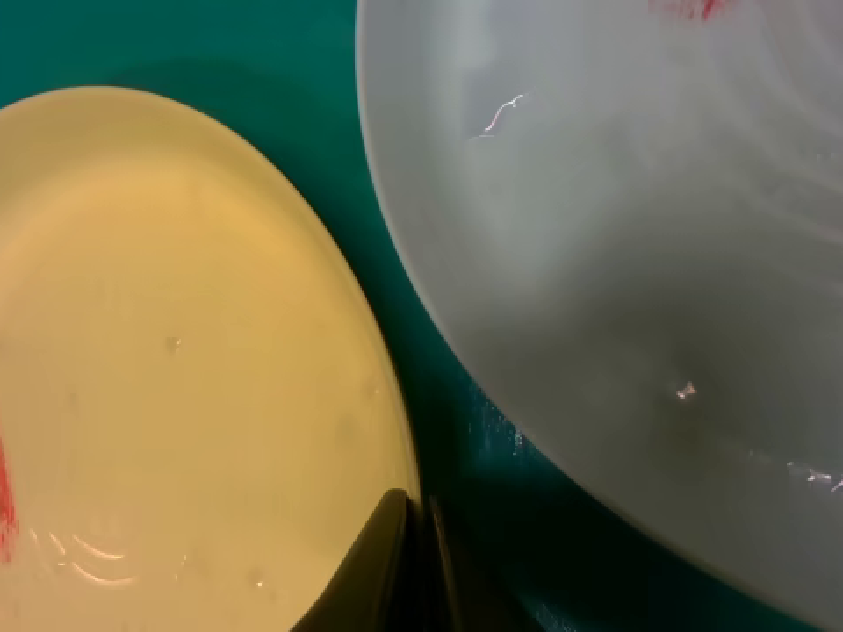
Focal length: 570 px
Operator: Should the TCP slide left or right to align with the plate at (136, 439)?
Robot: To line up with the plate at (136, 439), the gripper must shift left.
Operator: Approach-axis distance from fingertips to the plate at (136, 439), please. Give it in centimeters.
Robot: The fingertips would draw even with the plate at (136, 439) after a forward move of 3.7 cm.
